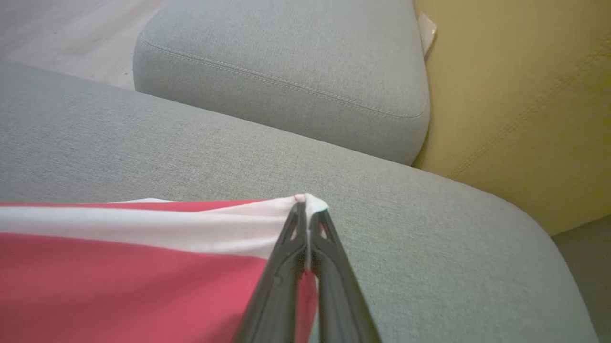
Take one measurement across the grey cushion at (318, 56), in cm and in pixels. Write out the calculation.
True size ≈ 52.4 cm
Endpoints: (158, 13), (428, 87)
Size in the image = √((428 − 158)² + (87 − 13)²) = 280 px
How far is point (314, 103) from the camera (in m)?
0.394
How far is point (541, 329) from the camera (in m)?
0.193
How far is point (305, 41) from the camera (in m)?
0.432
